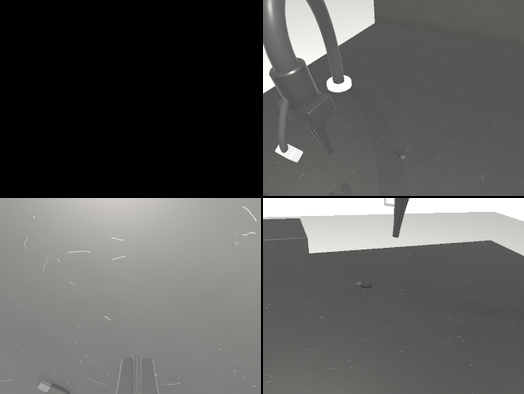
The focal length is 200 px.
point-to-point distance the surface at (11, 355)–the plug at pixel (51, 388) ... 0.057 m
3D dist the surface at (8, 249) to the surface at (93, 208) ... 0.075 m
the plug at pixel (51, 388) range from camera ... 0.230 m
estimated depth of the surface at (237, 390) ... 0.196 m
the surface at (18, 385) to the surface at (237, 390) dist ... 0.250 m
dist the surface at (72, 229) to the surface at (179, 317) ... 0.104 m
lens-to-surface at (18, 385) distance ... 0.249 m
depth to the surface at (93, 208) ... 0.130 m
